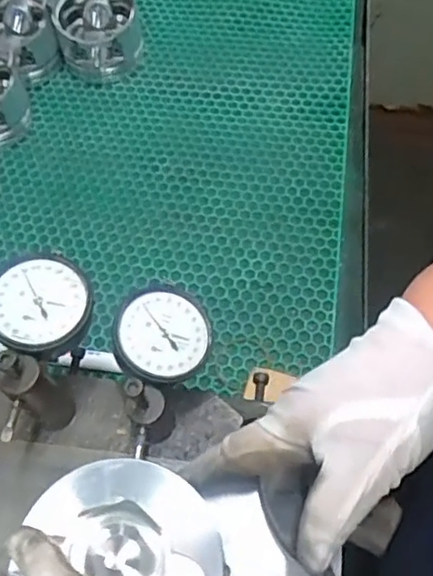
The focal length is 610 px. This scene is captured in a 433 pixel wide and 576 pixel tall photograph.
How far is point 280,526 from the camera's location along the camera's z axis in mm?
307

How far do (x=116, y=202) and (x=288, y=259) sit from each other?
0.589ft

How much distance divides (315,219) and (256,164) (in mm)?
89

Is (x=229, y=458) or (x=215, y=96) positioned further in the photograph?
(x=215, y=96)

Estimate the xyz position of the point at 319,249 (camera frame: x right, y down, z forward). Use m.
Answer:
(0.096, -0.036, 0.572)

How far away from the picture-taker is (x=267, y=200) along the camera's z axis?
1.971ft

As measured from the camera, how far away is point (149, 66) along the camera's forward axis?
71.3 centimetres

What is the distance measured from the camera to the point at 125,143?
64.5cm

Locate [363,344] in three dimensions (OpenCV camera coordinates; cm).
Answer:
(6.9, 2.7, 28.8)

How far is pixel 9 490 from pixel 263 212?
357mm

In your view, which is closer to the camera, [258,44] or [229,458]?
[229,458]

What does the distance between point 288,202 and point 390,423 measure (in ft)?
1.214

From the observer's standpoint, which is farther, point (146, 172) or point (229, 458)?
point (146, 172)

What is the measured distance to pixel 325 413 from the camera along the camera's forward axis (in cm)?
26.9

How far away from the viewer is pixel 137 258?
56.8 cm

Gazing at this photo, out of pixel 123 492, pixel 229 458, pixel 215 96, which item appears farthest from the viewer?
pixel 215 96

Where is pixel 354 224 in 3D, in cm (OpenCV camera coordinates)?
(13.2, -6.0, 58.6)

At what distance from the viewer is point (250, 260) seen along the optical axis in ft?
1.857

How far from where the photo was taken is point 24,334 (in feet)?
0.999

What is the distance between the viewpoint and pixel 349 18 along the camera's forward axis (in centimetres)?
76.4

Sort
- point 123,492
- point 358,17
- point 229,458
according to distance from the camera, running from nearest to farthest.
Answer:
point 123,492 → point 229,458 → point 358,17

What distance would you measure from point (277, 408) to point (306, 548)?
0.063 metres

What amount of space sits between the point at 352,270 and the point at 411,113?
6.417 ft
